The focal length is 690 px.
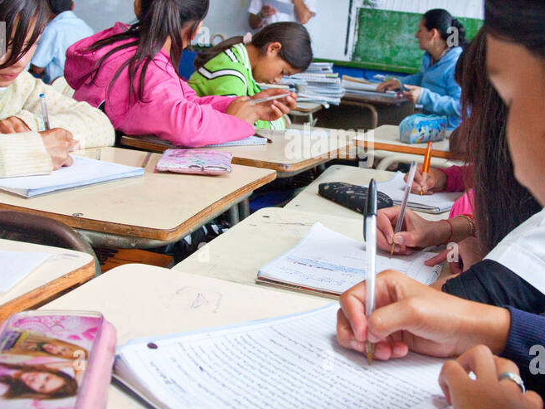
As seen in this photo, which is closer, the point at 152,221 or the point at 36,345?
the point at 36,345

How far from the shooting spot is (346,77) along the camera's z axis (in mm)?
5202

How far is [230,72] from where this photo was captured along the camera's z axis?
3.18 metres

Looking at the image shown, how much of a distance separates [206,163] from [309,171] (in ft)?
5.88

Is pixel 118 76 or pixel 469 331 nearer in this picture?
pixel 469 331

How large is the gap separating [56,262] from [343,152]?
1693mm

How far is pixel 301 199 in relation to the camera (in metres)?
1.93

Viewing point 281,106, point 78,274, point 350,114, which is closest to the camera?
point 78,274

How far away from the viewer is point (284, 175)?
7.88 ft

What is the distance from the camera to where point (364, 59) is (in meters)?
5.59

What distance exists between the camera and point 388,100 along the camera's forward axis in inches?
182

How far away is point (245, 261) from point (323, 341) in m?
0.44

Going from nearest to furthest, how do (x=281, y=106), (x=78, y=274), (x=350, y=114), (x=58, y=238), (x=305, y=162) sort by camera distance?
1. (x=78, y=274)
2. (x=58, y=238)
3. (x=305, y=162)
4. (x=281, y=106)
5. (x=350, y=114)

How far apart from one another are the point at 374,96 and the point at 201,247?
3.51 metres

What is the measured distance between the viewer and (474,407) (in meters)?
0.68

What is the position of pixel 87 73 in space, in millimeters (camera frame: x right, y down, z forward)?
(-696, -498, 2650)

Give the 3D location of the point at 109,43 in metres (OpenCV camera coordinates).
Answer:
(-0.62, -0.62, 2.68)

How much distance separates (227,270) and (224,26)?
16.1 feet

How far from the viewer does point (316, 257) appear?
4.25ft

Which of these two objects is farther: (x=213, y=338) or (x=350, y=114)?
(x=350, y=114)

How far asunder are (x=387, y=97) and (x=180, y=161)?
9.55 feet

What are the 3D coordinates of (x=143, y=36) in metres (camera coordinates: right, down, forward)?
(-0.49, -0.64, 2.63)

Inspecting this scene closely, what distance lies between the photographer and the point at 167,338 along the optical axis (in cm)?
84
